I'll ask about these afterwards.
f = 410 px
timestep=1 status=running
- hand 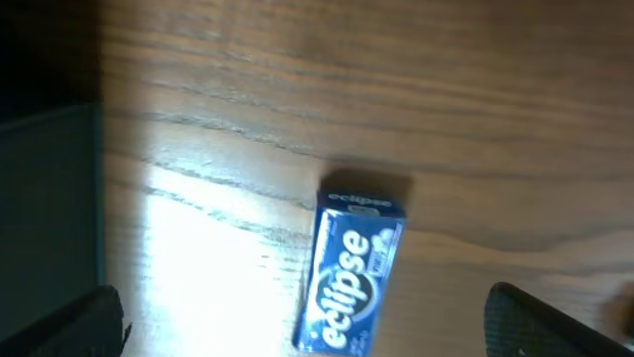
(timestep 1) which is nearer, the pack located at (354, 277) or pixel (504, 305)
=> pixel (504, 305)
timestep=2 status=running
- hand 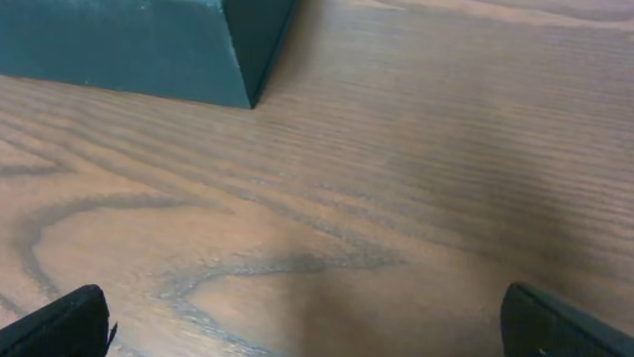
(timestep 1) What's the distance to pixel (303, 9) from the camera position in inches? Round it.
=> 6
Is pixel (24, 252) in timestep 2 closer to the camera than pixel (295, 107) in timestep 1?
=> No
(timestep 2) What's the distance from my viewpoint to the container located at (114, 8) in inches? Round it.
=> 8
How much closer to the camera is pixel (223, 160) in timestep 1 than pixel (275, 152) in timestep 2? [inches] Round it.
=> 2
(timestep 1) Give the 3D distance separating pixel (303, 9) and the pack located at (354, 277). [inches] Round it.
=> 5
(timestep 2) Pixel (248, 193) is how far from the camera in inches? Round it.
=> 9
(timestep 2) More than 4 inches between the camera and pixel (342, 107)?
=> Yes
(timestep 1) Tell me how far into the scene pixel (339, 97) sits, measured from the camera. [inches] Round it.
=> 7
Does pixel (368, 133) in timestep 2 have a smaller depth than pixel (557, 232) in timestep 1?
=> No
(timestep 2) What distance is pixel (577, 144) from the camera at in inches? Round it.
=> 9
